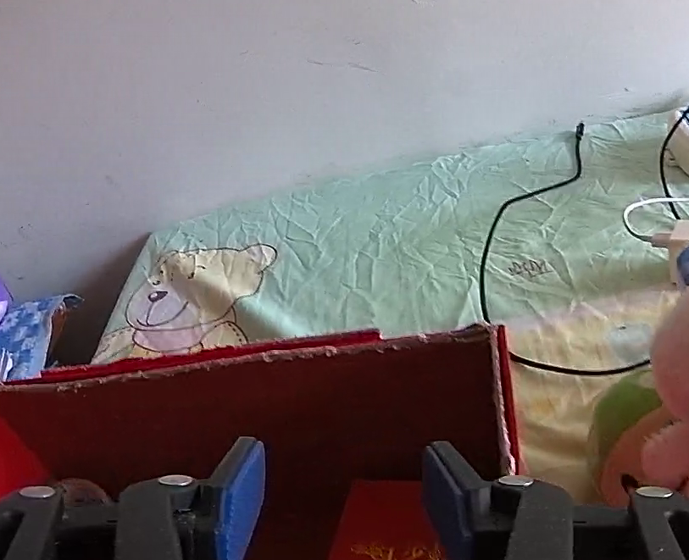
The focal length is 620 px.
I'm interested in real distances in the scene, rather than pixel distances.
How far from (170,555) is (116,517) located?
2.2 centimetres

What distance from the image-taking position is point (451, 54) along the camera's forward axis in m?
0.594

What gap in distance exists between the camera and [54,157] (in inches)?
25.68

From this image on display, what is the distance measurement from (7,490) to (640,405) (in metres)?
0.348

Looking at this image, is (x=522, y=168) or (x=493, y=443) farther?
(x=522, y=168)

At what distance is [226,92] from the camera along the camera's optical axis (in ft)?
2.025

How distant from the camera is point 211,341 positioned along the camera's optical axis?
50.6cm

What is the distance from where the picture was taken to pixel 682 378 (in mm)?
207

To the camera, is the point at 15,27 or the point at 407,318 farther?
the point at 15,27

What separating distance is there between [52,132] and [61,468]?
422 mm

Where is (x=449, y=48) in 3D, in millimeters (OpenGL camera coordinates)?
(103, 228, -590)

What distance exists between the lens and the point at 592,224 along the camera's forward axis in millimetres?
497

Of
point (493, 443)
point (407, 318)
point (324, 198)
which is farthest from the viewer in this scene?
point (324, 198)

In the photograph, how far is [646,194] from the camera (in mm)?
508

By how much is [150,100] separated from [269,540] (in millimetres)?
464

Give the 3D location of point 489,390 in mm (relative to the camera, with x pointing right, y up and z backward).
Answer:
(64, -49, -271)

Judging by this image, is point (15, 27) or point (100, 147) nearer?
point (15, 27)

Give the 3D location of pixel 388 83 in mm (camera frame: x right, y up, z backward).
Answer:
(44, 197, -613)

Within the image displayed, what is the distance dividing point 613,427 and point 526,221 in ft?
0.916

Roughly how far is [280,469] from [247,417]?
0.044 metres

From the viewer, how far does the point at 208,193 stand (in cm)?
68.4

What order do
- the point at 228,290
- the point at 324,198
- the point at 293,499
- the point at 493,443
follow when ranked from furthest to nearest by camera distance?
the point at 324,198 > the point at 228,290 > the point at 293,499 > the point at 493,443

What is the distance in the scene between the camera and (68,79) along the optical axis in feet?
1.970
